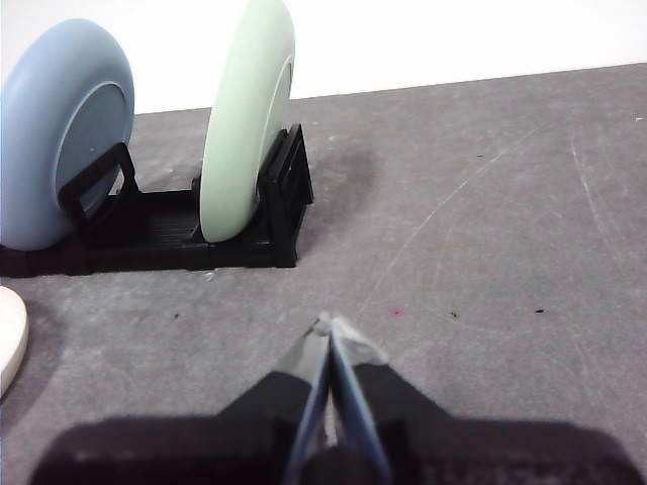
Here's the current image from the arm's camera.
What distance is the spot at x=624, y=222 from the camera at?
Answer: The camera is 36 centimeters from the spot at x=624, y=222.
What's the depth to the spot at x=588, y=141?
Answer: Its depth is about 48 centimeters.
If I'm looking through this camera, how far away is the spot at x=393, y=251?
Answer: The camera is 37 centimeters from the spot at x=393, y=251.
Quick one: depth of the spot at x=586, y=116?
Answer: 54 centimeters, roughly.
